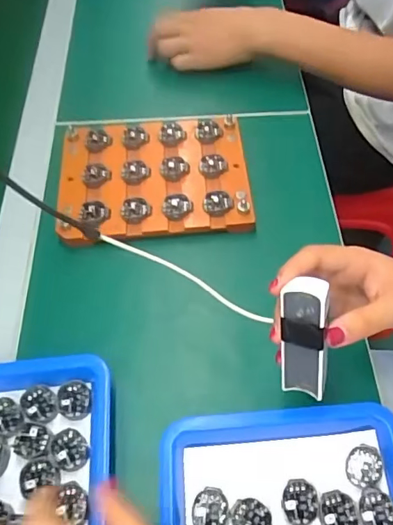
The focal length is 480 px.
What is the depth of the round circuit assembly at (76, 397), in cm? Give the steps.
Edge pixels: (74, 380), (74, 420)
True size ≈ 3.1 cm
Size in pixels = 420 − 380 = 40 px
Distance = focal length × true size / size in pixels = 480 × 3.1 / 40 = 37.2 cm
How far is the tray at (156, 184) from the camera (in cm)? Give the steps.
Edge pixels: (59, 184), (248, 172)
True size ≈ 19.9 cm
Size in pixels = √((248 − 59)² + (184 − 172)²) = 189 px
Distance = focal length × true size / size in pixels = 480 × 19.9 / 189 = 50.5 cm
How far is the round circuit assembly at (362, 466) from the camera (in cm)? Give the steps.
Edge pixels: (364, 444), (364, 488)
True size ≈ 3.2 cm
Size in pixels = 488 − 444 = 44 px
Distance = focal length × true size / size in pixels = 480 × 3.2 / 44 = 34.9 cm
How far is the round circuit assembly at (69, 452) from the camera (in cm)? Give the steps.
Edge pixels: (69, 427), (69, 471)
True size ≈ 3.2 cm
Size in pixels = 471 − 427 = 44 px
Distance = focal length × true size / size in pixels = 480 × 3.2 / 44 = 34.9 cm
